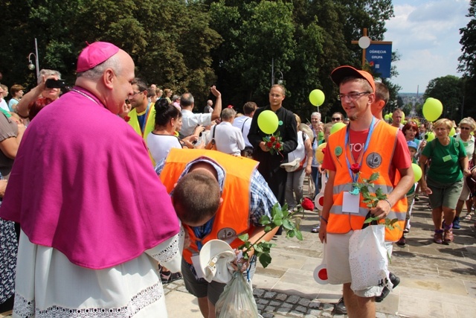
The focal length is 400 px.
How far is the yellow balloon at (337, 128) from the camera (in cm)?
582.0
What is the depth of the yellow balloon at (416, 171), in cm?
535.2
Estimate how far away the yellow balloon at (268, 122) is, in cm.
558.6
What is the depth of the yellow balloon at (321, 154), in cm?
555.5
